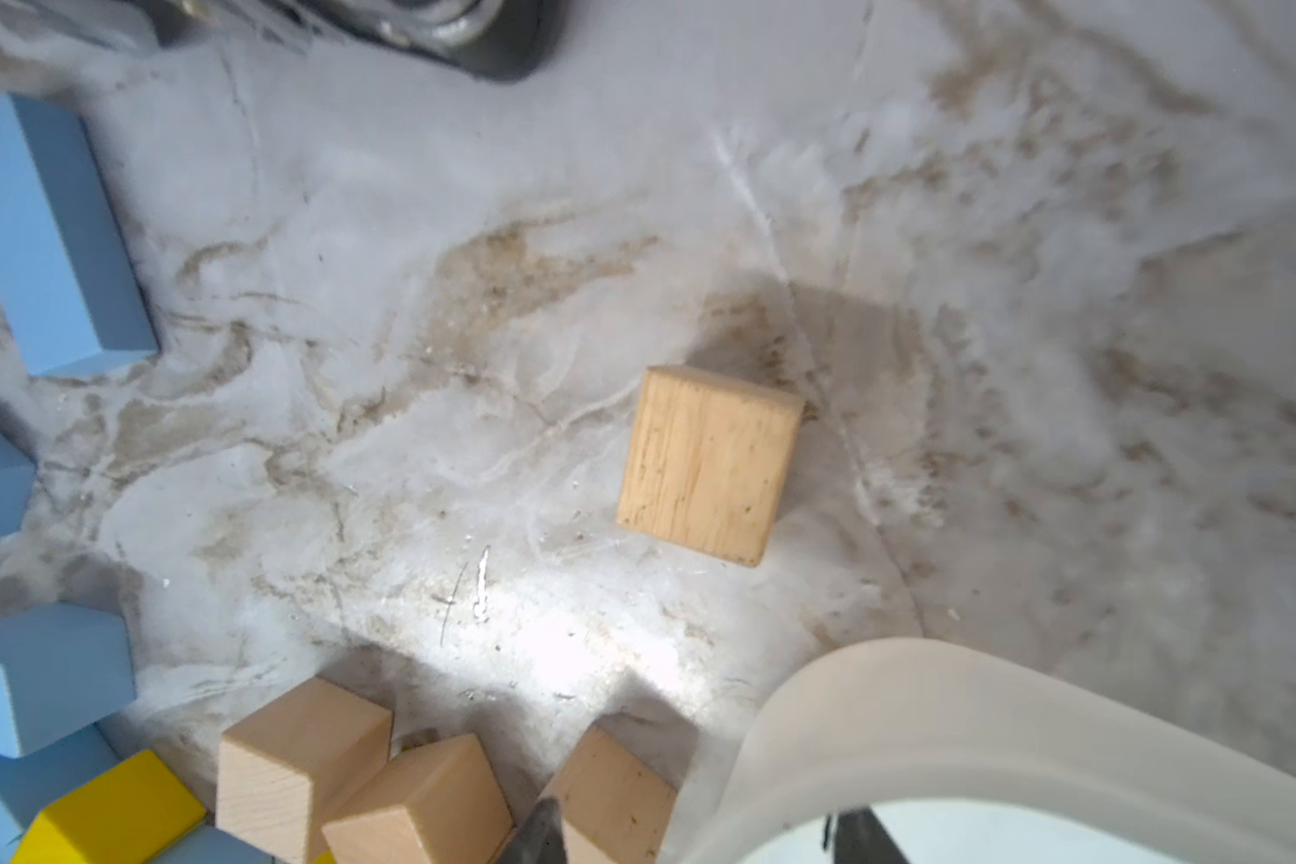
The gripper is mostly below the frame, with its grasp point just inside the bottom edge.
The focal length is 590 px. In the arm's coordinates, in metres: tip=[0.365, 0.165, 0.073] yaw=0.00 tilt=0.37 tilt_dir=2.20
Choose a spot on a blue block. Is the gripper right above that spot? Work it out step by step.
Blue block: pixel (20, 159)
Where the gripper would land: (753, 674)
Gap right in the picture: about -0.184 m
Gap up in the picture: about 0.117 m
Picture right, in the arm's axes = (cos(yaw), sin(yaw)) = (cos(0.00), sin(0.00)) = (1.000, 0.000)
Picture up, in the arm's axes = (-sin(yaw), cos(yaw)) = (0.000, 1.000)
Move = gap right * picture right + gap up * picture up = -0.184 * (1.000, 0.000) + 0.117 * (0.000, 1.000) = (-0.184, 0.117) m
Goal = tip + move = (0.365, 0.165) + (-0.184, 0.117) = (0.181, 0.282) m
Length of the move = sqrt((-0.184)^2 + 0.117^2) = 0.218 m
Lined up (within 0.02 m)? 0.218 >= 0.02, so no
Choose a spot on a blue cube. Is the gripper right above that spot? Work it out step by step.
Blue cube: pixel (32, 674)
Where the gripper would land: (753, 674)
Gap right in the picture: about -0.206 m
Gap up in the picture: about -0.012 m
Picture right, in the arm's axes = (cos(yaw), sin(yaw)) = (cos(0.00), sin(0.00)) = (1.000, 0.000)
Picture up, in the arm's axes = (-sin(yaw), cos(yaw)) = (0.000, 1.000)
Move = gap right * picture right + gap up * picture up = -0.206 * (1.000, 0.000) + (-0.012) * (0.000, 1.000) = (-0.206, -0.012) m
Goal = tip + move = (0.365, 0.165) + (-0.206, -0.012) = (0.159, 0.153) m
Length of the move = sqrt((-0.206)^2 + (-0.012)^2) = 0.206 m
Lined up (within 0.02 m)? 0.206 >= 0.02, so no
